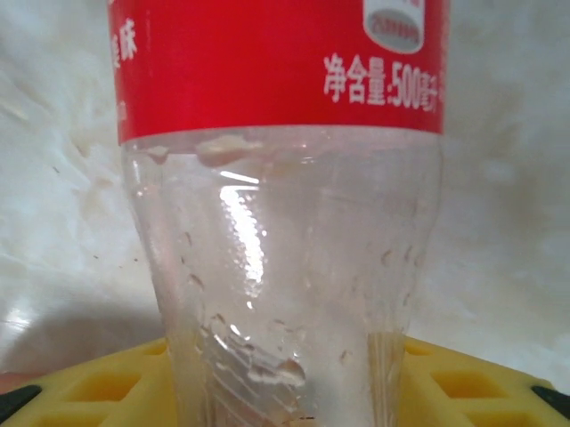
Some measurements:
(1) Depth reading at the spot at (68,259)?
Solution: 172 millimeters
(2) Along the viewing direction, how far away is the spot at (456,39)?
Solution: 177 millimeters
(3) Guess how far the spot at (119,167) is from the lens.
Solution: 172 millimeters
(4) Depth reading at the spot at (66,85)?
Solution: 171 millimeters
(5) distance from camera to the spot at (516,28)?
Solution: 179 millimeters
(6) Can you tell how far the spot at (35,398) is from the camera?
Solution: 61 millimeters
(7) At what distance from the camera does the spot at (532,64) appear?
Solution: 179 millimeters
